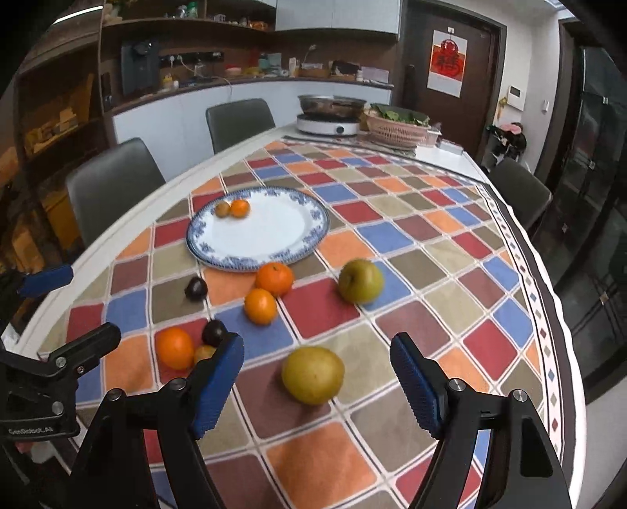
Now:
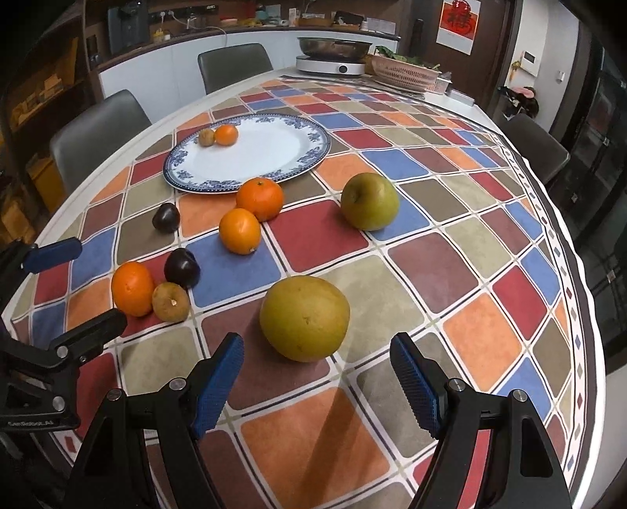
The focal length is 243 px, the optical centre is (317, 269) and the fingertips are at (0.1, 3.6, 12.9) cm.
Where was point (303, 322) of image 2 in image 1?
[312, 377]
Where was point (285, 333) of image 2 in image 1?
[300, 385]
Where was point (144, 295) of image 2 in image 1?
[188, 355]
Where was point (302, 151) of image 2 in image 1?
[306, 230]
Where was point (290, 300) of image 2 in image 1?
[303, 363]
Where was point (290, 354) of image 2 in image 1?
[304, 398]
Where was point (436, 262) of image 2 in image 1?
[415, 326]
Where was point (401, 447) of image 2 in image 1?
[385, 464]
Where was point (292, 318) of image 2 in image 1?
[304, 375]
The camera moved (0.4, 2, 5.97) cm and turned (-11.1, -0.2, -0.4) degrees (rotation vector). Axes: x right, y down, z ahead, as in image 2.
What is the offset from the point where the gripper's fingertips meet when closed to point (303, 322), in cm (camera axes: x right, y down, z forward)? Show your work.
Match in image 1: (312, 377)
Lens distortion: small
Corrected for the turn = (312, 377) rotated by (11.1, 0.2, 0.4) degrees = (313, 324)
Disparity in x = 313 - 303 = 10 px
Pixels from centre = 313 - 317 = -4 px
Depth = (focal length * move right - pixels from centre * move ahead) / disparity = (243 * 0.4 - (-4) * 5.97) / 10 = (97.2 - (-23.88)) / 10 = 121.08 / 10 = 12.1 cm
Right of the camera = (x - centre x) * depth / focal length = (303 - 317) * 12.1 / 243 = -0.7 cm
Down from the camera = (y - centre y) * depth / focal length = (322 - 269) * 12.1 / 243 = 2.6 cm
Offset = (right, down, depth) - fingertips = (-0.7, 2.6, 12.1) - (0.1, 3.6, 12.9) = (-0.8, -1.0, -0.8) cm
Between the fingers? maybe
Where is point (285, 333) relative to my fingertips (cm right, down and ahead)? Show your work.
Match in image 1: (300, 385)
Lens distortion: small
Corrected for the turn = (300, 385) rotated by (11.1, 0.2, 0.4) degrees = (301, 331)
Disparity in x = 301 - 285 = 16 px
Pixels from centre = 301 - 317 = -16 px
Depth = (focal length * move right - pixels from centre * move ahead) / disparity = (243 * 0.4 - (-16) * 5.97) / 16 = (97.2 - (-95.52)) / 16 = 192.72 / 16 = 12.0 cm
Right of the camera = (x - centre x) * depth / focal length = (285 - 317) * 12.0 / 243 = -1.6 cm
Down from the camera = (y - centre y) * depth / focal length = (333 - 269) * 12.0 / 243 = 3.2 cm
Offset = (right, down, depth) - fingertips = (-1.6, 3.2, 12.0) - (0.1, 3.6, 12.9) = (-1.7, -0.4, -0.9) cm
Between the fingers? yes
